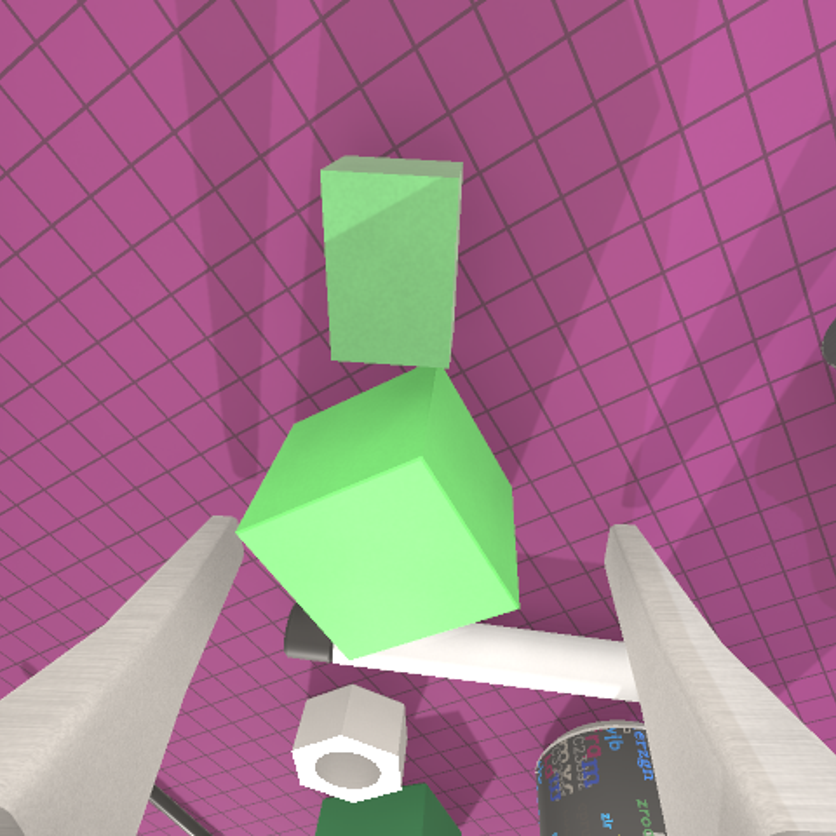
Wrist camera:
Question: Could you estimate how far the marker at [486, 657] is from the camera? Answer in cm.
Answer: About 15.5 cm

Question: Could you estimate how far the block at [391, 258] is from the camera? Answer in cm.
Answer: About 9.7 cm

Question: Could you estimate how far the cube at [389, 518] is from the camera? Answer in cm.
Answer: About 10.0 cm

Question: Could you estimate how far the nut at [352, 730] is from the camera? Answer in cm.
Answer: About 17.3 cm

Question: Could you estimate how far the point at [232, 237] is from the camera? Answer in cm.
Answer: About 11.5 cm

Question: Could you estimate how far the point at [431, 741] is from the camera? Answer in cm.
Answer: About 19.9 cm

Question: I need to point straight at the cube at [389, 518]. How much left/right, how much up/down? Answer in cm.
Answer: Left: 0.3 cm, up: 3.2 cm

